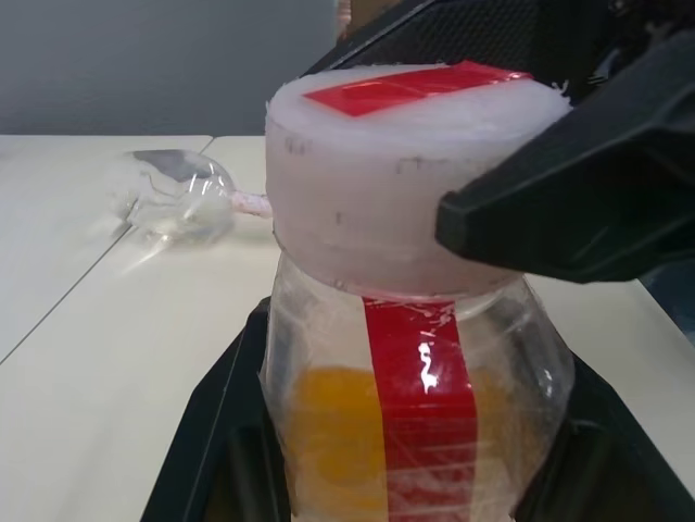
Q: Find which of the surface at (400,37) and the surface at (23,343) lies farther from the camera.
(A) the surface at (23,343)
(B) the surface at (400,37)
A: A
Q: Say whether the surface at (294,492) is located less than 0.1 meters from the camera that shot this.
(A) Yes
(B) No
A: A
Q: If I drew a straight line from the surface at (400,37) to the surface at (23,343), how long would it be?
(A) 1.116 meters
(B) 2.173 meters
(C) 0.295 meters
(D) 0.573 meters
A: C
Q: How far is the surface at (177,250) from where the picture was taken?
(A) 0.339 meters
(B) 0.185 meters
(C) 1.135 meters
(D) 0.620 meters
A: A
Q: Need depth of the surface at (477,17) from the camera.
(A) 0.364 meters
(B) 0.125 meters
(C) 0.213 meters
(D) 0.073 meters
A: D
